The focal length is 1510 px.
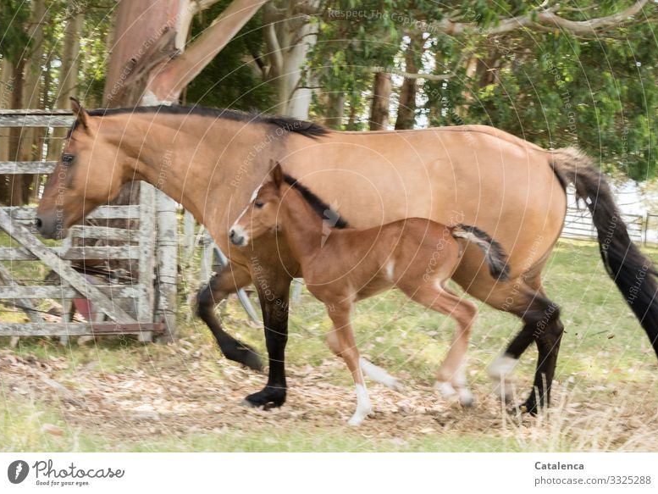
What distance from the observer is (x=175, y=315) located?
1656cm

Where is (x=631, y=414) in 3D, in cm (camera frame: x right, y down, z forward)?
(243, 135, 1216)

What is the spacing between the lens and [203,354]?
15.9 meters

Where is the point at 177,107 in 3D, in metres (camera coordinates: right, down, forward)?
(-1.29, -1.19, 12.87)

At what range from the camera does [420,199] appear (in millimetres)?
12140

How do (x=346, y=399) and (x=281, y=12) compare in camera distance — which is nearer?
(x=346, y=399)

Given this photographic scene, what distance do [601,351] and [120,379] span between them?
19.3 ft

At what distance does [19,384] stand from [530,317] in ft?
15.0

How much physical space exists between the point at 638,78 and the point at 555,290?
16.4 ft

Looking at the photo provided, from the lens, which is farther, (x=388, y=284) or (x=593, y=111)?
(x=593, y=111)

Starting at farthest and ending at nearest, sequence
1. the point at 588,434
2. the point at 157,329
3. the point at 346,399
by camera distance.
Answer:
the point at 157,329 > the point at 346,399 > the point at 588,434

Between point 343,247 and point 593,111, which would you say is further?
point 593,111

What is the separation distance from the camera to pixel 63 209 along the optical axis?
12680 millimetres

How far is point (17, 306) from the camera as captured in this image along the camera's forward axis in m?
16.4

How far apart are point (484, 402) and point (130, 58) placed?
5877 millimetres

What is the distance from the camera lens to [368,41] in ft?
51.6

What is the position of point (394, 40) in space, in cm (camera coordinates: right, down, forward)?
(71, -225, 1645)

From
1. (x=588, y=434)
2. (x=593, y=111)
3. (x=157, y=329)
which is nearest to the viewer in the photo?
(x=588, y=434)

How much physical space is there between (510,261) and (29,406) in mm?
3945

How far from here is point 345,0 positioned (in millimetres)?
16906

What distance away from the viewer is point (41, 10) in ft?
90.0

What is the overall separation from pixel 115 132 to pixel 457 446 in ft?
13.9

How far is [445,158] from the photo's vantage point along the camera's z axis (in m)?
12.1
